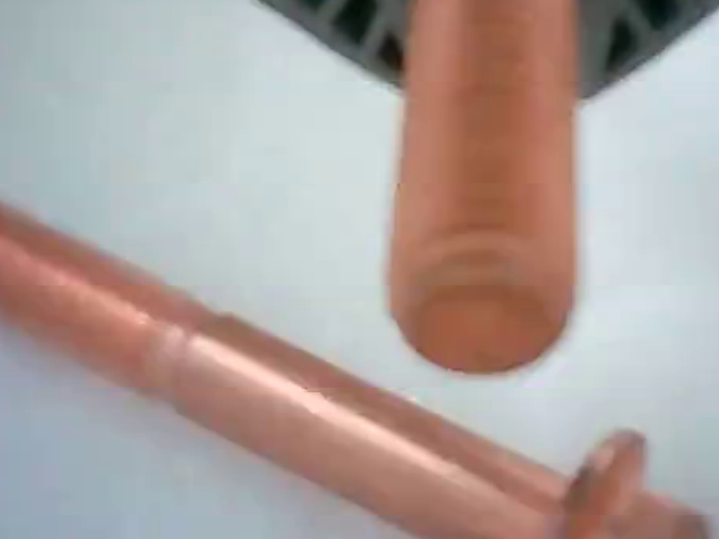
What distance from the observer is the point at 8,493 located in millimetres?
236

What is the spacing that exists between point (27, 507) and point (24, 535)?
1.8 centimetres

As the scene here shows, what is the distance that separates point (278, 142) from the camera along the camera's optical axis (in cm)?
15.5

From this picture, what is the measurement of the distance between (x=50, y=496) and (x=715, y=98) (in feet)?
0.725

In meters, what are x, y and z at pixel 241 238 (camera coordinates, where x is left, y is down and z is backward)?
(0.028, -0.007, -0.169)

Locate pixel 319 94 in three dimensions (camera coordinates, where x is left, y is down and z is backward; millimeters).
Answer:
(8, -36, -149)

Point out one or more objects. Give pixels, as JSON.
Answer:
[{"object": "bolt", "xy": [316, 410]}]

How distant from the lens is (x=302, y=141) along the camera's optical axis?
154 mm

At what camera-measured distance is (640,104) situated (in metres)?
0.146

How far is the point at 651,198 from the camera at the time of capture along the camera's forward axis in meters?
0.160

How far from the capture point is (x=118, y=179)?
0.534 feet

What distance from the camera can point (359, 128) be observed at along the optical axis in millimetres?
153

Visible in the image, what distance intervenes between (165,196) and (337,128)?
44 mm

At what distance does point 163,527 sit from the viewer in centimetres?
24.5

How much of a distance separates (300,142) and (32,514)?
17.2 centimetres
